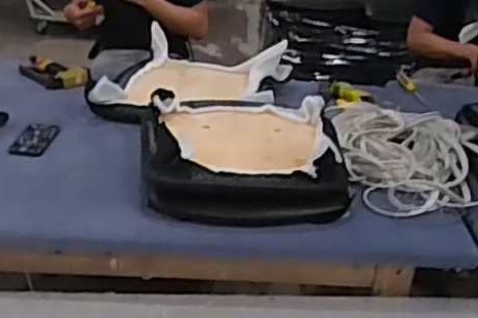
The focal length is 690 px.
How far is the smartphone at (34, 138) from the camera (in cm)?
172.9
